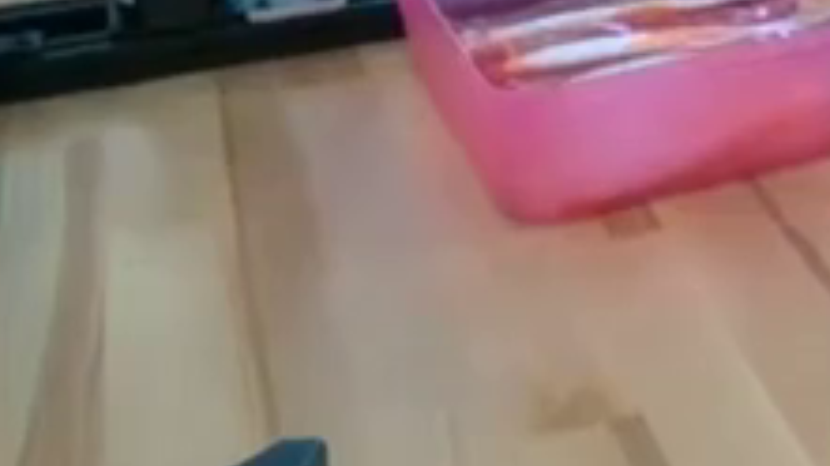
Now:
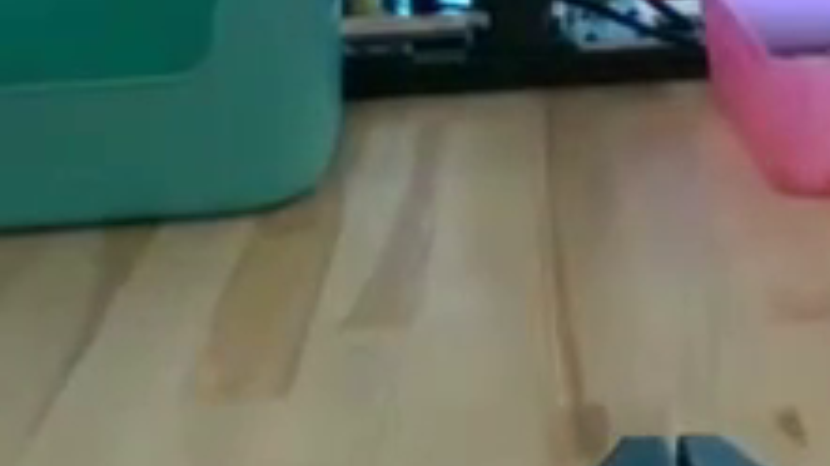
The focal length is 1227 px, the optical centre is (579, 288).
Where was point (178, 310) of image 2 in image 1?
out of view
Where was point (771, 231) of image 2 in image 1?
[507, 282]
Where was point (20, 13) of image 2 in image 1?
out of view
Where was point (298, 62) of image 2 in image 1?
out of view
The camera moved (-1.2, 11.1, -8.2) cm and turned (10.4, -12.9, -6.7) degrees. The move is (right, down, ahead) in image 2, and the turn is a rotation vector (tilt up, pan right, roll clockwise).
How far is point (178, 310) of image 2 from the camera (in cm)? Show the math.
In image 1: out of view, so can't triangulate
Estimated depth ≈ 50.1 cm
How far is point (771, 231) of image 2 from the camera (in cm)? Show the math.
In image 1: (507, 282)
Lens distortion: small
Corrected for the turn = (507, 282) rotated by (-10.4, 12.9, 6.7) degrees = (774, 517)
Parallax in y = 517 − 231 = 286 px
Pixels from centre = 517 − 288 = 229 px
Depth = (focal length × move down − pixels from centre × move ahead) ÷ parallax = (1227 × 11.1 − 229 × (-8.2)) ÷ 286 = (13619.7 − (-1877.8)) ÷ 286 = 15497.5 ÷ 286 = 54.2 cm
